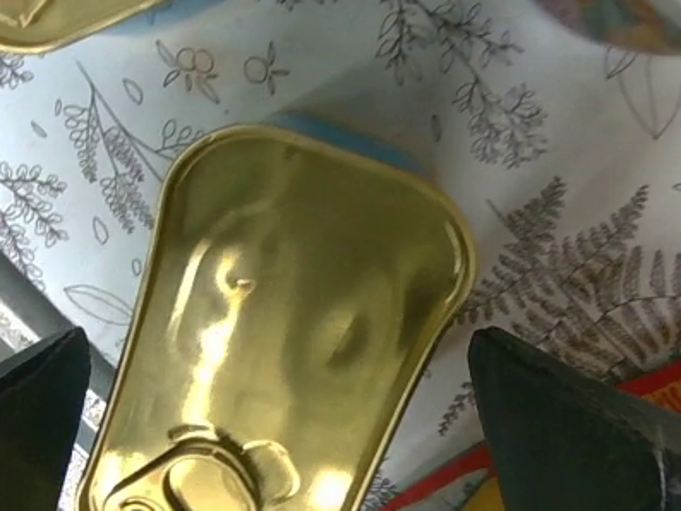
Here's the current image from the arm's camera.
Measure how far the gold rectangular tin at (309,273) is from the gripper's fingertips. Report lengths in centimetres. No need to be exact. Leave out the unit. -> 4
